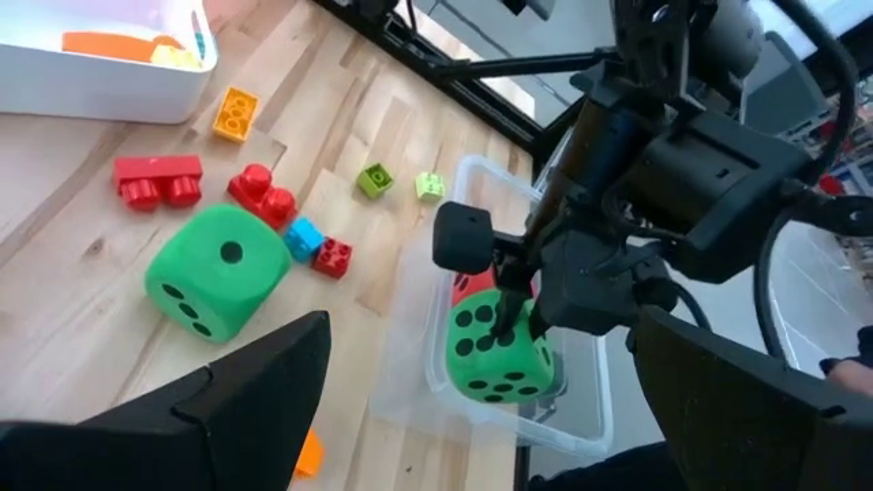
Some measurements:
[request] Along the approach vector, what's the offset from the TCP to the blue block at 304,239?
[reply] approximately 30.3 centimeters
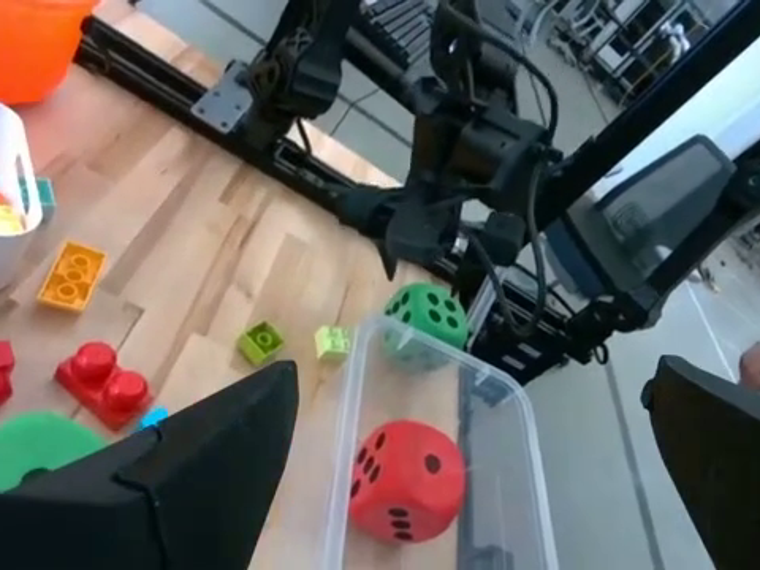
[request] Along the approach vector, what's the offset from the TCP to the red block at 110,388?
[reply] approximately 22.6 centimeters
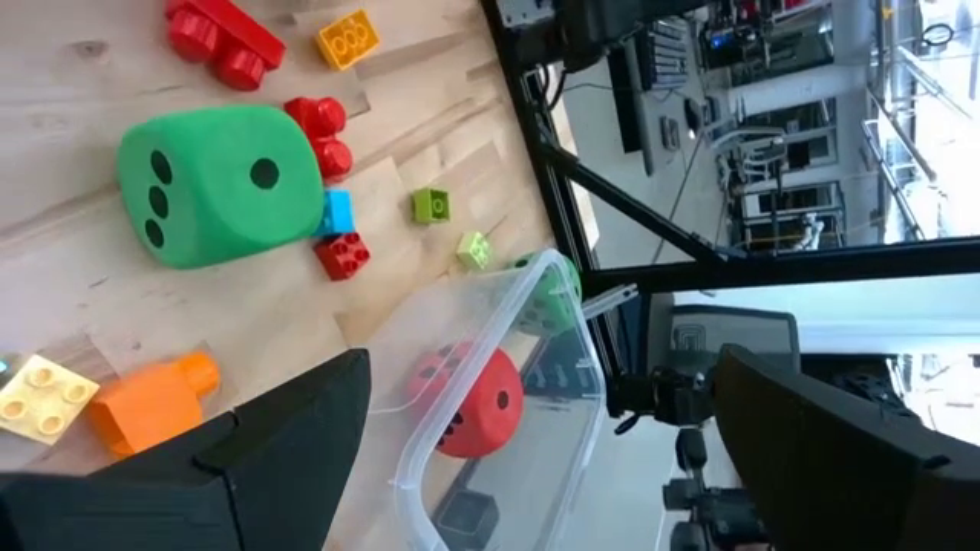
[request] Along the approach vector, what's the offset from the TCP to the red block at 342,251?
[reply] approximately 27.1 centimeters
